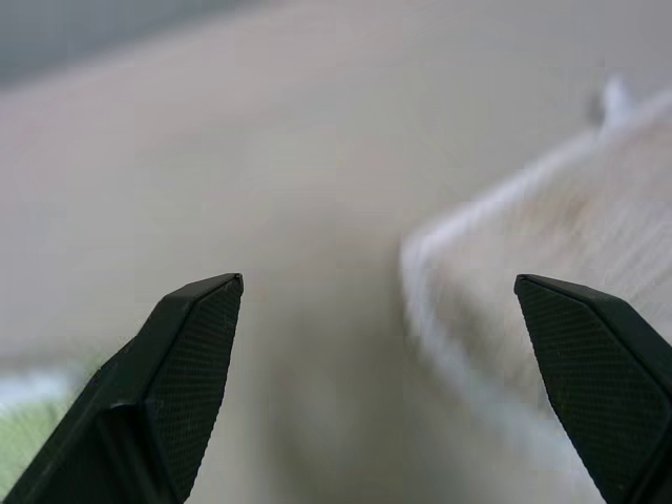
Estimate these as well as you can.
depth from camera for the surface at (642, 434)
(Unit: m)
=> Its depth is about 0.062 m.
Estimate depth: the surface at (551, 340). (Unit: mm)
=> Somewhere near 89 mm.
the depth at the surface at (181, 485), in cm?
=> Looks like 6.7 cm.
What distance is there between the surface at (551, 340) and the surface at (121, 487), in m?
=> I'd say 0.084 m.
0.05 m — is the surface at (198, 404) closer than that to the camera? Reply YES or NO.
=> NO.
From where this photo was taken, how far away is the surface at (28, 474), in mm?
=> That's 51 mm.
